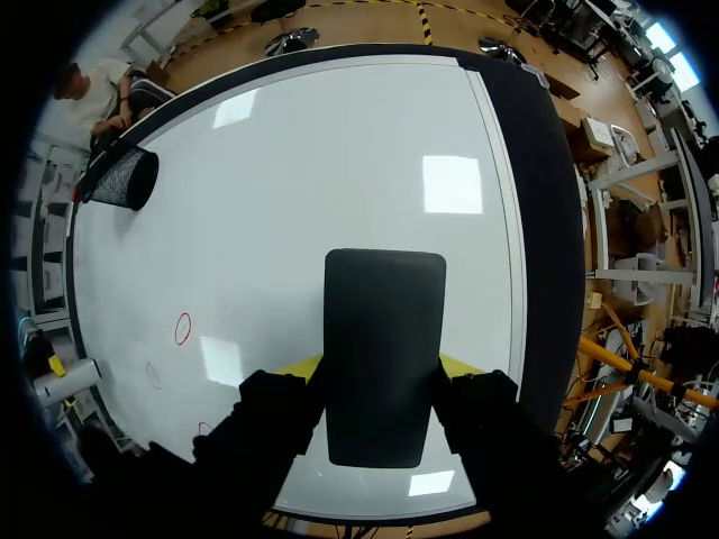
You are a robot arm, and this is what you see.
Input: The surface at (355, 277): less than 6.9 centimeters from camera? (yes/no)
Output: No.
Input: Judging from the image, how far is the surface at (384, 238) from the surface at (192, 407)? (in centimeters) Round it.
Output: 31 centimeters.
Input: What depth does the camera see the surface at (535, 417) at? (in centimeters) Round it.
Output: 19 centimeters.
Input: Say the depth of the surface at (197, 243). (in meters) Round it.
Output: 0.19 meters.
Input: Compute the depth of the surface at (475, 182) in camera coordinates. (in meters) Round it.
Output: 0.18 meters.
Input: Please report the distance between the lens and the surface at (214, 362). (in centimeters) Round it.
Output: 19 centimeters.
